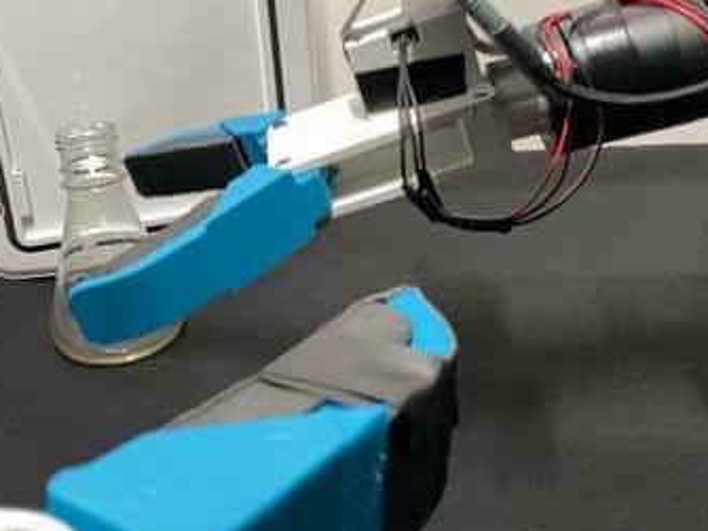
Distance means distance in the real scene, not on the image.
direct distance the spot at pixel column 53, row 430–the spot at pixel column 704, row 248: 41.4 centimeters
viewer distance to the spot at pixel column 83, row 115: 62.9 centimeters
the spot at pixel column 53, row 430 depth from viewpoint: 46.3 centimeters
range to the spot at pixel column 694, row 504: 38.9 centimeters
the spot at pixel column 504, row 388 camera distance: 47.7 centimeters
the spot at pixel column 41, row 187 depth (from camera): 63.2 centimeters
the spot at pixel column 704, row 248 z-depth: 62.5 centimeters
